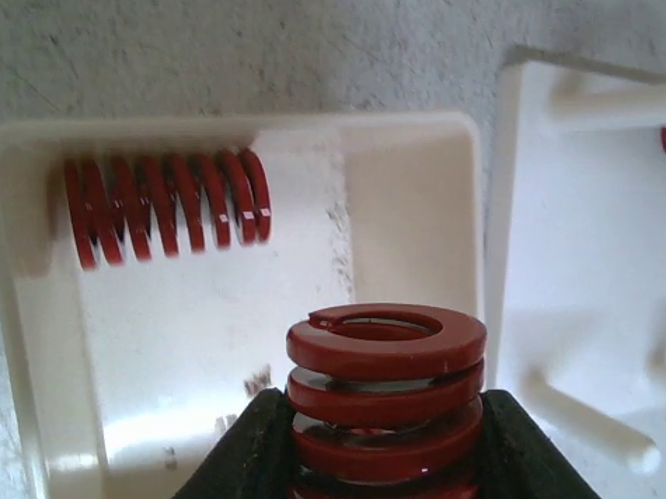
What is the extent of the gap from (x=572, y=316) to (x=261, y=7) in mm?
180

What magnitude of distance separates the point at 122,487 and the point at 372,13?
0.186 m

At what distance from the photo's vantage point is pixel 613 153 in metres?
0.232

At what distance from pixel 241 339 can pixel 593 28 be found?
20.5 centimetres

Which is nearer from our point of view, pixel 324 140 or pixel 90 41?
pixel 90 41

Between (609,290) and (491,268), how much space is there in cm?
6.3

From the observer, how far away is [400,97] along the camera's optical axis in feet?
0.680

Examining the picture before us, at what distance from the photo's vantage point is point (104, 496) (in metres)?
0.189

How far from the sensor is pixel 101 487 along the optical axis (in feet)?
0.617

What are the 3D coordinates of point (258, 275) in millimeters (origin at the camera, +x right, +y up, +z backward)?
(-26, -9, -197)

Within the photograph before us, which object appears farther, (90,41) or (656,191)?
(656,191)

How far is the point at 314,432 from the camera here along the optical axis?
0.270 feet

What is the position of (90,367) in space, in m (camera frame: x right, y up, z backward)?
(-0.076, -0.037, -0.181)

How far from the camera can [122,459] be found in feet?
0.623

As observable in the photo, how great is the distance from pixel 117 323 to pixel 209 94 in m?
0.079

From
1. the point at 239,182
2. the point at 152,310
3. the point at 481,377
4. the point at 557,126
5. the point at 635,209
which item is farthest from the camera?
the point at 635,209

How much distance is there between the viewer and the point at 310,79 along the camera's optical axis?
193mm

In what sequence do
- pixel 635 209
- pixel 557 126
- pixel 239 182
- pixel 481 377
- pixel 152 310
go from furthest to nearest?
pixel 635 209 > pixel 557 126 > pixel 152 310 > pixel 239 182 > pixel 481 377

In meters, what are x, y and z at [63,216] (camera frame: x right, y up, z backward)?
(-0.077, 0.010, -0.164)

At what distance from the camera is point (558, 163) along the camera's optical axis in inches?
8.73

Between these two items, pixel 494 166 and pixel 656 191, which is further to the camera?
pixel 656 191

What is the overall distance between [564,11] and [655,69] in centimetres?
6.5

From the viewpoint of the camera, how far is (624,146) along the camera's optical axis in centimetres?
23.4
